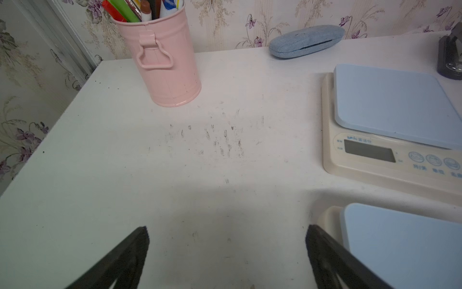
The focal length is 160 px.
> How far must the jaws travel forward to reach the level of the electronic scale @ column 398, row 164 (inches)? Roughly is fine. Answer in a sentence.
Projected onto the approach axis, the distance from the fingertips to the electronic scale @ column 398, row 164 comes to 3 in.
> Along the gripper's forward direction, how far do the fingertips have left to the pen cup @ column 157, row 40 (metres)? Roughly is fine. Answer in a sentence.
Counting only the direction the gripper points, the pen cup @ column 157, row 40 is ahead of the jaw tips by 0.16 m.
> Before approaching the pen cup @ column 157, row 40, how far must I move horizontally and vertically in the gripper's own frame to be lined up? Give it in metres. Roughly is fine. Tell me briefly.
Move 0.08 m left and 0.10 m up.
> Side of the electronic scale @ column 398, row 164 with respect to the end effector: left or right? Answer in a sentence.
To grasp the electronic scale @ column 398, row 164, the jaws have to slide right.
